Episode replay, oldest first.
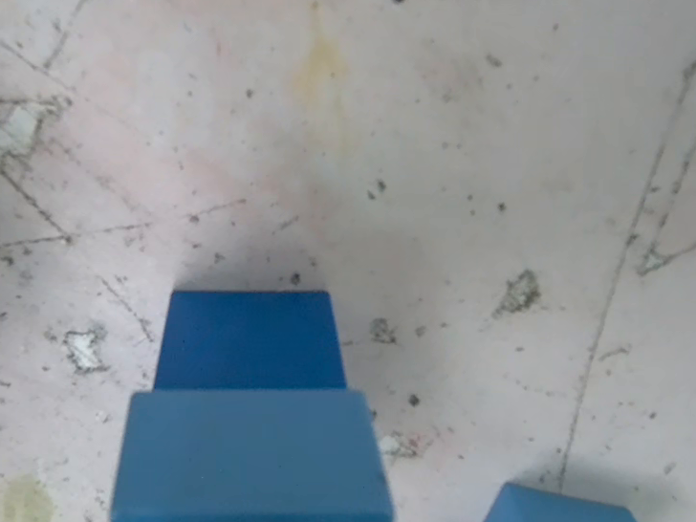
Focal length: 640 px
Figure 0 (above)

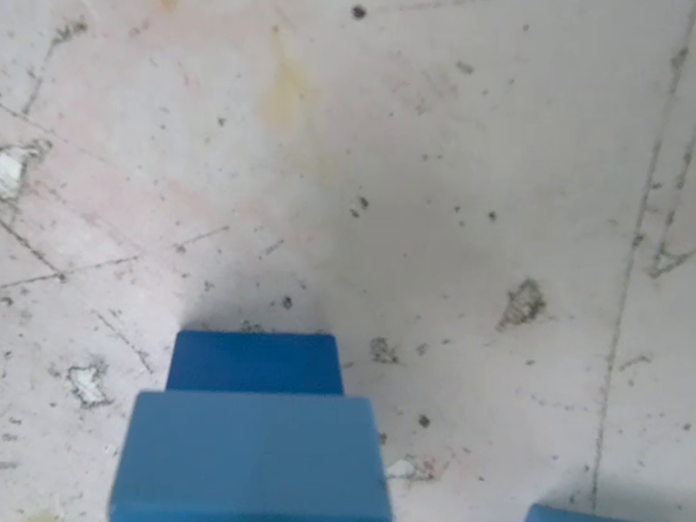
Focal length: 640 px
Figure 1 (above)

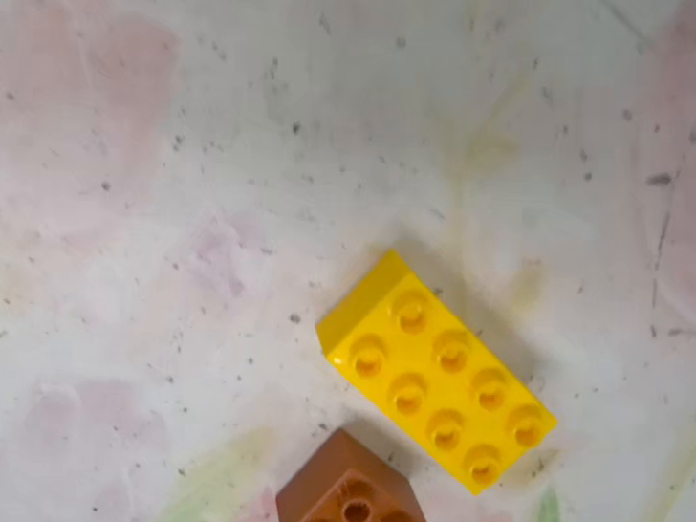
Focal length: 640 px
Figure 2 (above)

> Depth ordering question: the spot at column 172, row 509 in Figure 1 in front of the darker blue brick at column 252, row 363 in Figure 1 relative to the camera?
Yes
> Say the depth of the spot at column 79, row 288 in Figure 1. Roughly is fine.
Approx. 12 centimeters
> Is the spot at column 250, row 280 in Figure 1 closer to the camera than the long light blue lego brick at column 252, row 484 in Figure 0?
No
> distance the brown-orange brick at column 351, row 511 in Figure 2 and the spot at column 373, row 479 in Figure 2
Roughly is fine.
Approx. 1 centimeter
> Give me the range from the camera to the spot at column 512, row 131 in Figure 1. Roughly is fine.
Approx. 11 centimeters
